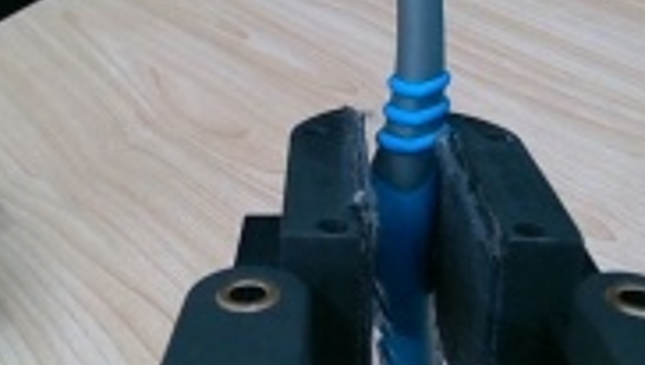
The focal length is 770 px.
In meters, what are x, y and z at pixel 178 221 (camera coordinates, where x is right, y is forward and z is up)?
(-0.070, 0.380, -0.019)

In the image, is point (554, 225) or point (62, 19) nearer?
point (554, 225)

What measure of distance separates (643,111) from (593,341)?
33.6cm

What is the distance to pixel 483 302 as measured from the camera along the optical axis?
8.0cm

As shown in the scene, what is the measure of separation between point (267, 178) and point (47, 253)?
113mm

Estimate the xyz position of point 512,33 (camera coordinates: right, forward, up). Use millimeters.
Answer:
(109, 436, 85)

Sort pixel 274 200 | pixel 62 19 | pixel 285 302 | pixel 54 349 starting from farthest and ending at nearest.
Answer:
pixel 62 19, pixel 274 200, pixel 54 349, pixel 285 302

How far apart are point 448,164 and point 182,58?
1.324 feet

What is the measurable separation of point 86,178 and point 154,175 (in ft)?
0.12

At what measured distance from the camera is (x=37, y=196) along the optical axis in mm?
412

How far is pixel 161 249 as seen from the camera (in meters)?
0.37

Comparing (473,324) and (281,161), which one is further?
(281,161)

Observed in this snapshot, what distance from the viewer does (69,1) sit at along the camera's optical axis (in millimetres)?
555

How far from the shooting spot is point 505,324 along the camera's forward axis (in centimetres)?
7.9

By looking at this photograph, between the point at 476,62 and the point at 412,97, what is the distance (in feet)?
1.13

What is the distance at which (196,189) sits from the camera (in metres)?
0.39

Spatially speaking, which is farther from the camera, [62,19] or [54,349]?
[62,19]

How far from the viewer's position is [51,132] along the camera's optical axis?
448mm

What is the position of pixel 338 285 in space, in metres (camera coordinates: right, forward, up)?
(0.002, 0.080, -0.011)

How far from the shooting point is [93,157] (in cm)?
42.6

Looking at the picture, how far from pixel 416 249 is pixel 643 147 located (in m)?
0.29

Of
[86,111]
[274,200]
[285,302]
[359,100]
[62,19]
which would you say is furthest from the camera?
[62,19]

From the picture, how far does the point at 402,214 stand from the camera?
99 millimetres
